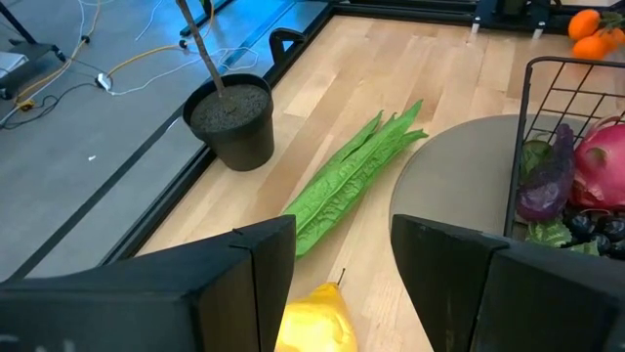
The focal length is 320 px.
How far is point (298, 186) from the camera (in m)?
0.484
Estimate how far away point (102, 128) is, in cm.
212.5
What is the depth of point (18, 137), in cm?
213.9
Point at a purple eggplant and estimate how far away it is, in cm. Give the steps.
Pixel: (543, 192)
Endpoints: (537, 166), (570, 188)
Size in pixels = √((570 − 537)² + (188 − 166)²) = 40 px
Actual size ≈ 3.9 cm
Depth = focal length × actual size / size in pixels = 320 × 3.9 / 40 = 31.2 cm
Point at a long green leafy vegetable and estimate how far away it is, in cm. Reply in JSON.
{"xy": [326, 199], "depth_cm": 38.7}
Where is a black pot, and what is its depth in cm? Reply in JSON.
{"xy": [241, 145], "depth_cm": 44.9}
